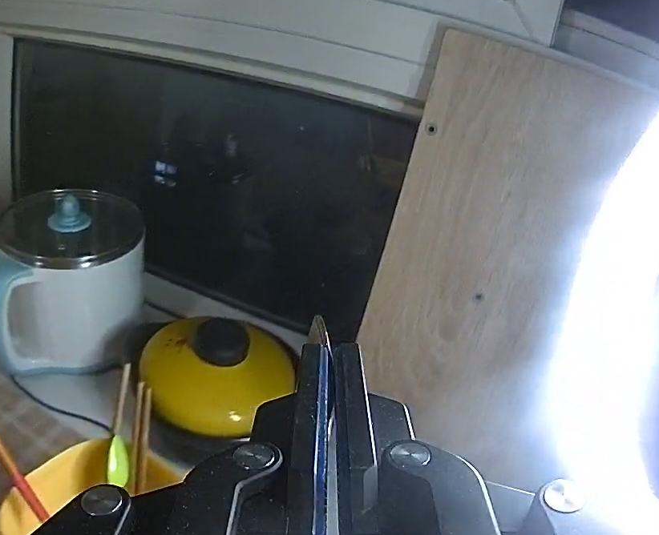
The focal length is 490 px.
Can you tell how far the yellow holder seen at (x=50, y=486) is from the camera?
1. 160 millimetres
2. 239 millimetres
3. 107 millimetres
2

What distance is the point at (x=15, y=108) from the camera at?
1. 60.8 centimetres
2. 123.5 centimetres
1

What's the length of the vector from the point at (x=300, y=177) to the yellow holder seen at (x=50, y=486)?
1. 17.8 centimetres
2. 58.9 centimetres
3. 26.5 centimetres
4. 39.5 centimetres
4

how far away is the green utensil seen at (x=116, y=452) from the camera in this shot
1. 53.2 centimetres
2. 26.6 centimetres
2

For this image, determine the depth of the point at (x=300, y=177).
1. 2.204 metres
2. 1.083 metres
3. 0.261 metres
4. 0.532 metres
4

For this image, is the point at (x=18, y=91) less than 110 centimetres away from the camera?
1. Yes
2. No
1

